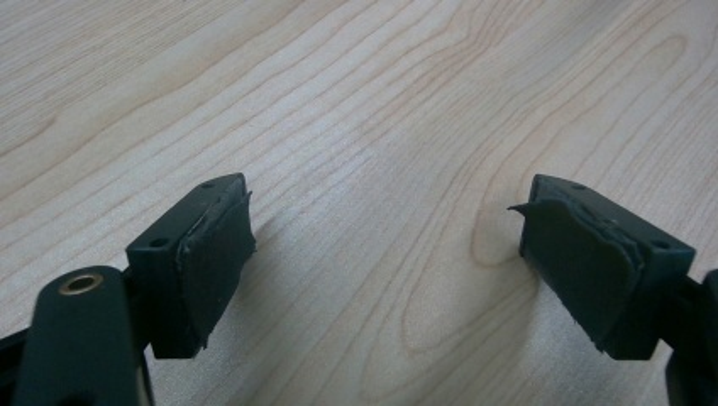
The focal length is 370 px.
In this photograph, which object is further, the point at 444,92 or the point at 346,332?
the point at 444,92

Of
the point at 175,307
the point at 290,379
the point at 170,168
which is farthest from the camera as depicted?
the point at 170,168

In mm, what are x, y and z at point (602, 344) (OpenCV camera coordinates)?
(47, 27, 70)

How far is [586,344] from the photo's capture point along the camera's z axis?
0.298ft

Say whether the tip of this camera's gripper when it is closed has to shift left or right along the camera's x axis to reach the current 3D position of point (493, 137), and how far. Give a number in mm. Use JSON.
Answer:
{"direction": "right", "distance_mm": 33}

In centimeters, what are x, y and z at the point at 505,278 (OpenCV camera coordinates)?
(4.0, 2.0, 9.8)

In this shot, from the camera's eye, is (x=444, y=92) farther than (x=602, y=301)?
Yes

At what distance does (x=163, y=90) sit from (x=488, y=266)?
12.0 centimetres

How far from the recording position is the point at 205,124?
11.9 centimetres

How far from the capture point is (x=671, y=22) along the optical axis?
141 mm

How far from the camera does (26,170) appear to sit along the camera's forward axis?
0.368ft

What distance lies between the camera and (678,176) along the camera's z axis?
4.39 inches

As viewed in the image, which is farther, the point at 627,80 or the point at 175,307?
the point at 627,80

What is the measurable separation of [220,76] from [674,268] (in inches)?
5.25

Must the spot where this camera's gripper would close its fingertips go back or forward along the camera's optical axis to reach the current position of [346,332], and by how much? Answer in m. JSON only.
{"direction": "back", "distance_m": 0.020}

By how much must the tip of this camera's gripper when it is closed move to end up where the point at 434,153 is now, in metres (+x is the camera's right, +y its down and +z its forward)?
(0.013, -0.022, 0.003)

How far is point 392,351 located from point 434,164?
0.055 metres

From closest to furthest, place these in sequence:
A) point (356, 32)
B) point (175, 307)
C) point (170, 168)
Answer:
point (175, 307) < point (170, 168) < point (356, 32)

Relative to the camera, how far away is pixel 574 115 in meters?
0.122

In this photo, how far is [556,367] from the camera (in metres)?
0.089

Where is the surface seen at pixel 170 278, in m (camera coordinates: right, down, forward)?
(-0.031, 0.013, 0.061)

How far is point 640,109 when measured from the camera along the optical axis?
0.403 feet

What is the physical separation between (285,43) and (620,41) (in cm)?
12.6

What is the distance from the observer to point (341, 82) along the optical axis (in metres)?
0.127

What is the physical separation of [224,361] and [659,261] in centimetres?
9.2

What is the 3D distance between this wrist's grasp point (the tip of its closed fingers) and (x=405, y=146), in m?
0.025
